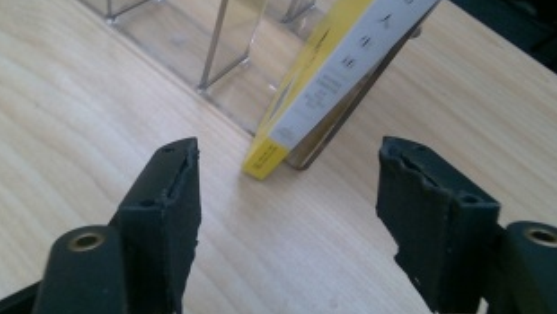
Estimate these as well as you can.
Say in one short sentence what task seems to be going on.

The gripper seems to be handling a book at a clear rack, either putting it in or taking it out.

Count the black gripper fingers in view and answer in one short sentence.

There are two black gripper fingers in view.

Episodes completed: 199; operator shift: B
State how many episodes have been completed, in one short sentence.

199 episodes have been completed.

Depth reading at the book seen at (354, 49)? I need it in cm.

14.4

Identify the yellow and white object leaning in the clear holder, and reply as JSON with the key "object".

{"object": "book"}

